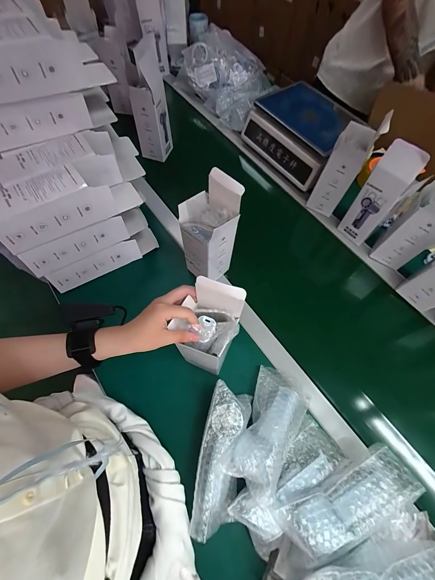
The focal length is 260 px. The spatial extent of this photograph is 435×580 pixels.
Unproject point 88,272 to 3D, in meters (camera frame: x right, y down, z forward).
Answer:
(-0.283, -0.038, 0.576)

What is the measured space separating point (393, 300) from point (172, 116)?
1.043m

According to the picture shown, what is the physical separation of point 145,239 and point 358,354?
73.0 centimetres

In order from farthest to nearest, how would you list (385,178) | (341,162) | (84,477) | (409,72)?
(409,72) → (341,162) → (385,178) → (84,477)

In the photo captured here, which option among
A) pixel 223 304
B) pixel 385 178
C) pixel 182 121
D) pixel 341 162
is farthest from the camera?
pixel 182 121

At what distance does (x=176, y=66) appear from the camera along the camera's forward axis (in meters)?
0.988

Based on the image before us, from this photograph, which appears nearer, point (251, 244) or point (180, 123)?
point (251, 244)

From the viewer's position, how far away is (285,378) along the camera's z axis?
0.487m

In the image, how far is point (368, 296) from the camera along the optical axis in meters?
0.747

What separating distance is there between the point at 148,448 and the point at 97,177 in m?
0.495

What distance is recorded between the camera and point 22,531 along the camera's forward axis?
0.176 meters

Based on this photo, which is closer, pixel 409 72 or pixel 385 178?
pixel 385 178

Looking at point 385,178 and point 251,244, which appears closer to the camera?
point 385,178

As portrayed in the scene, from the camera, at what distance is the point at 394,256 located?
0.608 m

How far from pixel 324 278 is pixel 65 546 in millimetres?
845

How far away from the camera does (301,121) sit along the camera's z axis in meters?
0.668

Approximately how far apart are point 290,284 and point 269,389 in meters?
0.525

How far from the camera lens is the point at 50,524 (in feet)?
0.652

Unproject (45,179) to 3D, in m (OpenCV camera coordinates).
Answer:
(-0.290, -0.186, 0.443)

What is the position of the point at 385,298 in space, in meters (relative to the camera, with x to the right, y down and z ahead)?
(0.448, 0.023, 0.701)

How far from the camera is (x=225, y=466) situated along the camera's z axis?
0.389 m

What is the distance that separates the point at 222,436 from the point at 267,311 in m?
0.630

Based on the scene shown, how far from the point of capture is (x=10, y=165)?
1.506ft
